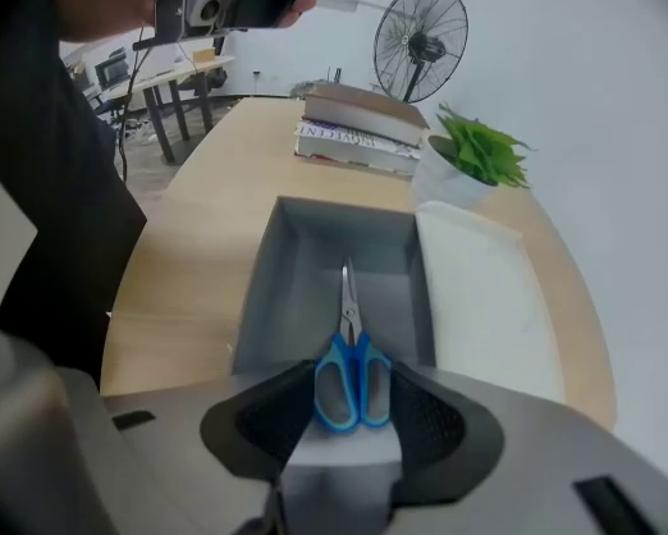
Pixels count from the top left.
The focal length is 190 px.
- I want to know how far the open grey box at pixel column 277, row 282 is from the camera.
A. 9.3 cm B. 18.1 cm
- B.
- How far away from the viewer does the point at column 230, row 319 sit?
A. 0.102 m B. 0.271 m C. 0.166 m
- C.
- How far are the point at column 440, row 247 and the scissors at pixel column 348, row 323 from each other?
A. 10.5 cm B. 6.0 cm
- A.
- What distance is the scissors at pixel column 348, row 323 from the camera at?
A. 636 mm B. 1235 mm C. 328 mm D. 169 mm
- D.
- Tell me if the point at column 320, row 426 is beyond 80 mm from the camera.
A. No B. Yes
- B.
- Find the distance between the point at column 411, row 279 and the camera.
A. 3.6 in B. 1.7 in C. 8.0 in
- C.
